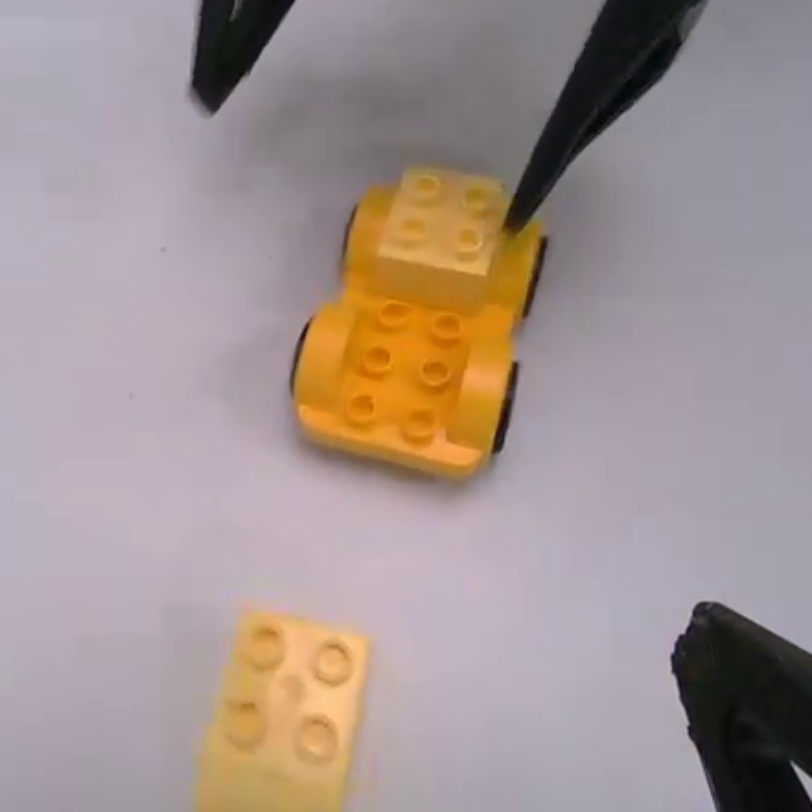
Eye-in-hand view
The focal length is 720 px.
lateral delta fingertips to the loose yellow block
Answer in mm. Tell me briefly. I'd say 10 mm to the left.
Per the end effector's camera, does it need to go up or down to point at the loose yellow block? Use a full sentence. It has to go down to point at the loose yellow block.
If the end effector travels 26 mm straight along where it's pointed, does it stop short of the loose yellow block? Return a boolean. True
